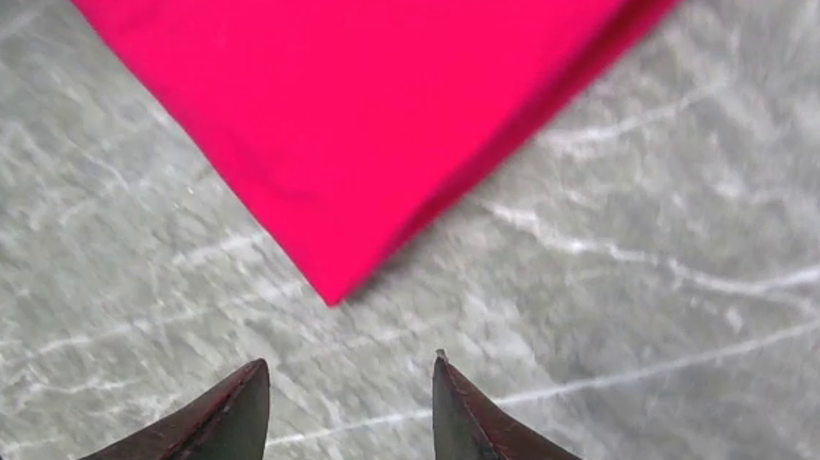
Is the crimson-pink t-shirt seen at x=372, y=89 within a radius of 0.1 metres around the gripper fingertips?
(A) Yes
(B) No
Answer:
B
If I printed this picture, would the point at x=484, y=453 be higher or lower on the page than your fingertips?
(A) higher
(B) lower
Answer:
B
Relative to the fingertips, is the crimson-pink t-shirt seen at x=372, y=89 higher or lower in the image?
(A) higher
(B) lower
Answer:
A
